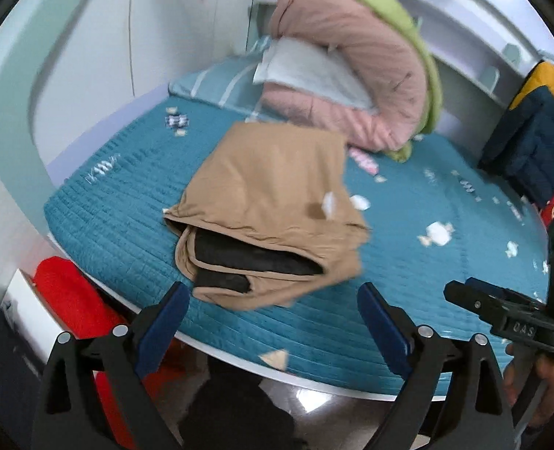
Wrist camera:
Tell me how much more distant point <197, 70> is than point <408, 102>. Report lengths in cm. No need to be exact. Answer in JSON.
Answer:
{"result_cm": 16}
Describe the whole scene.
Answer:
A tan garment with a dark opening is folded on a teal bed, with pillows and rolled-up bedding behind it. Two black gripper fingers reach in from the bottom, and a hand holding a black device is at the right. Something red is on the left beside the bed.
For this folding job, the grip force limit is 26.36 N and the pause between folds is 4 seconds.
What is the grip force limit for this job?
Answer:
The grip force limit is 26.36 N.
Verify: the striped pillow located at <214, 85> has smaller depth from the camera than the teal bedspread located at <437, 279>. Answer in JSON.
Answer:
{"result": false}
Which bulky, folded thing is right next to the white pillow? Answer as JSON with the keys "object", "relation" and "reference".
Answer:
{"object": "pink quilt", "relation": "next to", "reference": "white pillow"}
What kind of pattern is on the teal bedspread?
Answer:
Pale floral print
